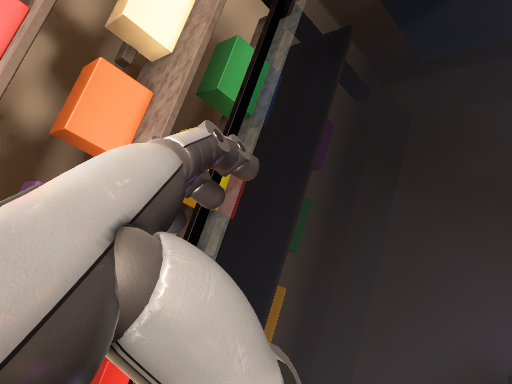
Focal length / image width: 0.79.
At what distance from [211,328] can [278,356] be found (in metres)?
0.030

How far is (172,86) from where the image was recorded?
55.69 inches

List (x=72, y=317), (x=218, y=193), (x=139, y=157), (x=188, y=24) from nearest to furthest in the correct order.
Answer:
(x=72, y=317), (x=139, y=157), (x=218, y=193), (x=188, y=24)

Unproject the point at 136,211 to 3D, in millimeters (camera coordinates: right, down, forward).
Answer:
(-27, 4, 94)

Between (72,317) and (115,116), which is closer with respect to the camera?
(72,317)

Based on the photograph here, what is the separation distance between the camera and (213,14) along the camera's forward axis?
4.750 ft

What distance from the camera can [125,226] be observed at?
96mm

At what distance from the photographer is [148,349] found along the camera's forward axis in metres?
0.082

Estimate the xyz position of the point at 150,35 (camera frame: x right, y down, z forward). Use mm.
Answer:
(-384, -570, 1494)

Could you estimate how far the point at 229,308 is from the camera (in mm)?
90

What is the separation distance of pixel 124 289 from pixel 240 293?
0.028m

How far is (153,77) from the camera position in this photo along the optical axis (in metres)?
1.586

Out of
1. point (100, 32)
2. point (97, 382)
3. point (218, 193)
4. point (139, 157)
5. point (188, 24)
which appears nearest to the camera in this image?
point (139, 157)

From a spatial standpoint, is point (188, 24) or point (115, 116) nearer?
point (115, 116)

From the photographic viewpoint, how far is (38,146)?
1842mm

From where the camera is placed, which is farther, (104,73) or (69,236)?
(104,73)

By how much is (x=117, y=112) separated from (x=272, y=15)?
697 millimetres

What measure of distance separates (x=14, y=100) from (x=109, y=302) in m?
2.029

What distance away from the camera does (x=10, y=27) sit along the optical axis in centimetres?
118.9

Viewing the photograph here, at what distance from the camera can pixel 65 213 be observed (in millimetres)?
78

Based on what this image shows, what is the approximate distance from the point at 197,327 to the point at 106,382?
1.516 metres

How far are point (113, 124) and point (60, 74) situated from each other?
2.403 ft

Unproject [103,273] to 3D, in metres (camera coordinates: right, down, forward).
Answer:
(-0.028, 0.015, 0.075)
